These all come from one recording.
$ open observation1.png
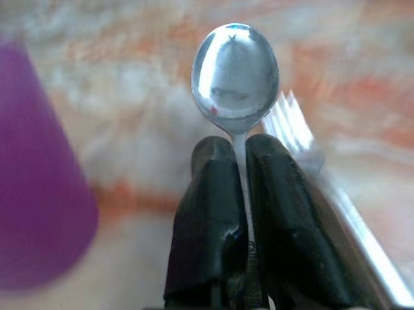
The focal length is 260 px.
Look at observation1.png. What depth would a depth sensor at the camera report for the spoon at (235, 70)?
11.7 cm.
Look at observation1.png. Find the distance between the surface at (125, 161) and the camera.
16.8 cm.
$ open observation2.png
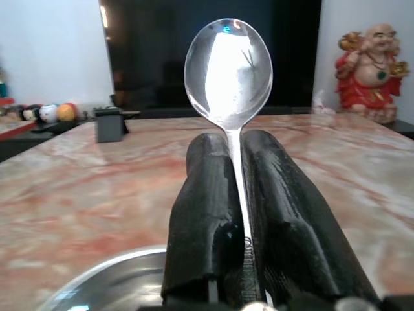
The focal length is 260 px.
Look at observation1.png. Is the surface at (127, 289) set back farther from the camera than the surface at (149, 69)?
No.
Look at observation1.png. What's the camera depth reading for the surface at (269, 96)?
11.9 cm.
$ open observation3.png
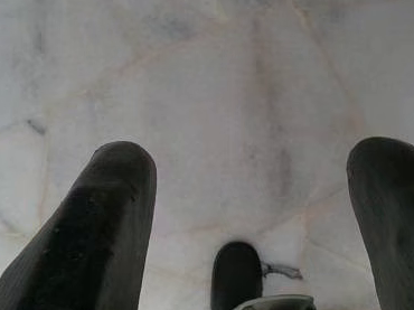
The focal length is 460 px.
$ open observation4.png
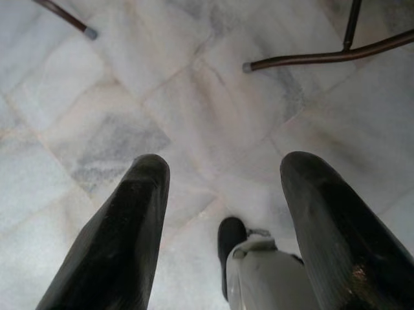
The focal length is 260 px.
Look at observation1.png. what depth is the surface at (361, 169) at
14.6 cm.
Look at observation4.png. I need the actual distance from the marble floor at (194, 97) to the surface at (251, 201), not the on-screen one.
30.5 cm.
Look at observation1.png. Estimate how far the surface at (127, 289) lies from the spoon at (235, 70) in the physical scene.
10.6 cm.
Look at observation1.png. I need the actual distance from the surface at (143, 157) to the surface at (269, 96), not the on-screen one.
9.0 cm.
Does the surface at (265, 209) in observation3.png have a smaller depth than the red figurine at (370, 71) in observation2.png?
Yes.
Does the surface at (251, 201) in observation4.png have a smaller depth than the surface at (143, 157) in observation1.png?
No.
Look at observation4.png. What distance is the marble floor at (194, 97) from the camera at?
69.8 cm.
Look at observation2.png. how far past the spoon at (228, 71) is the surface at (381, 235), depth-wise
16.6 cm.
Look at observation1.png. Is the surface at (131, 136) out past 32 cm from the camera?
No.
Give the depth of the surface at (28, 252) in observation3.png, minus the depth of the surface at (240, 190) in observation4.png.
-58.2 cm.
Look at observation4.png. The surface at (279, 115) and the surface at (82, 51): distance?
55.9 cm.
